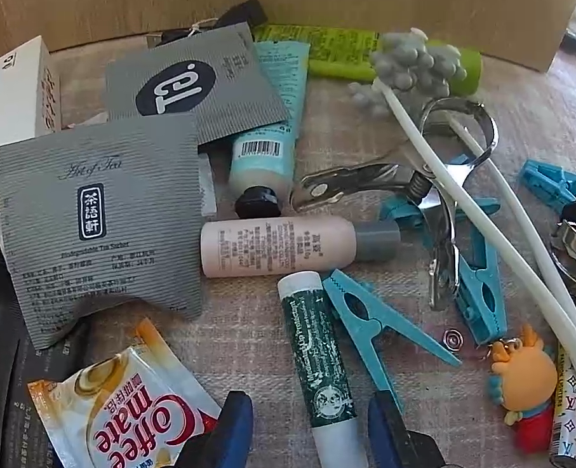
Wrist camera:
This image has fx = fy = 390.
**Question:** distance from camera to the green lip balm stick at (322, 369)? Round it. Answer in a sentence.
**Answer:** In camera coordinates, the green lip balm stick at (322, 369) has a depth of 12 centimeters.

**Question:** Tell me how far into the scene the white massager at (537, 289) sits, measured from the camera. Round it. Answer in a sentence.
**Answer:** Relative to the camera, the white massager at (537, 289) sits at a depth of 11 centimeters.

**Question:** Work out how far the teal tube at (266, 157) is from the camera's viewpoint. Round it. Answer in a sentence.
**Answer:** From the lens, the teal tube at (266, 157) is about 14 centimeters away.

**Question:** Tell me how far into the scene the Coffee mate sachet at (127, 421) sits, measured from the camera. Round it. Answer in a sentence.
**Answer:** The distance between the lens and the Coffee mate sachet at (127, 421) is 11 centimeters.

**Question:** Depth reading at the pink bottle at (281, 246)? Round it. Answer in a sentence.
**Answer:** The range from the camera to the pink bottle at (281, 246) is 13 centimeters.

**Question:** How far back from the lens is the orange toy at (521, 383)? Round it. Answer in a sentence.
**Answer:** Looking through the camera, the orange toy at (521, 383) is about 11 centimeters away.

**Question:** Please estimate how far the orange toy at (521, 383) lies from the surface at (463, 322). Round it. Answer in a sentence.
**Answer:** As the crow flies, the orange toy at (521, 383) to the surface at (463, 322) is 3 centimeters.

**Question:** Is the camera closer to the surface at (70, 279) than to the surface at (437, 79)? Reply YES or NO.
**Answer:** YES.

